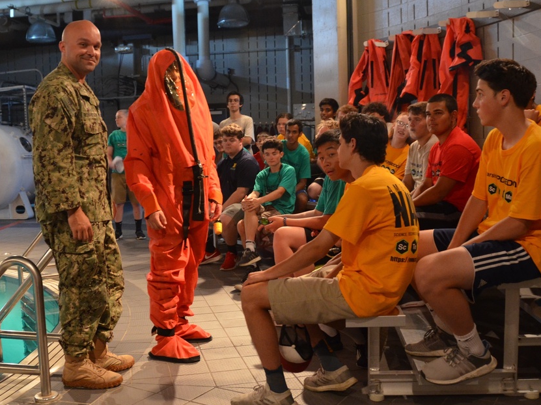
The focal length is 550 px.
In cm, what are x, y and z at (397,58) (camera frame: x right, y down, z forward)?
(143, -163, 620)

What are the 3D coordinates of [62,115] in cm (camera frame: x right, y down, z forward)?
(-94, -39, 250)

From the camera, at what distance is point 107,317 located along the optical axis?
9.29 feet

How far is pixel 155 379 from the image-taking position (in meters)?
2.80

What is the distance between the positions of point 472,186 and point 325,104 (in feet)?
10.6

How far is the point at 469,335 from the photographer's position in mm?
2420

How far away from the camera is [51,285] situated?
5.08 m

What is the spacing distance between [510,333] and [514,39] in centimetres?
335

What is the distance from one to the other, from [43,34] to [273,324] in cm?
1135

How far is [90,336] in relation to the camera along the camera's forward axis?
2.68m

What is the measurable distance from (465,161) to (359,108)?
3525mm

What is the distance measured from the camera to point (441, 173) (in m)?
3.36

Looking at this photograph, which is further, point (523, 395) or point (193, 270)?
point (193, 270)

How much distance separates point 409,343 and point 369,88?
14.4ft

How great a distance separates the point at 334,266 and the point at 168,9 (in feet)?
34.9

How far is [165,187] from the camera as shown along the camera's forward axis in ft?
9.84

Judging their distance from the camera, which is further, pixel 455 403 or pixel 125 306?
pixel 125 306

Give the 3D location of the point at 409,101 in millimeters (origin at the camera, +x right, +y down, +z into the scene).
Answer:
(1562, -1131, 6147)

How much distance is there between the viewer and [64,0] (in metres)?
11.3

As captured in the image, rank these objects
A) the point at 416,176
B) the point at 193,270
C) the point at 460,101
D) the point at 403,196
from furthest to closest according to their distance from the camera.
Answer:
the point at 460,101
the point at 416,176
the point at 193,270
the point at 403,196

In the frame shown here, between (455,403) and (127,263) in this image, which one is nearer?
(455,403)

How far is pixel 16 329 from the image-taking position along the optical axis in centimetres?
461

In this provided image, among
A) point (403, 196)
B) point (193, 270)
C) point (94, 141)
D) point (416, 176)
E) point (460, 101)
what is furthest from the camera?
point (460, 101)
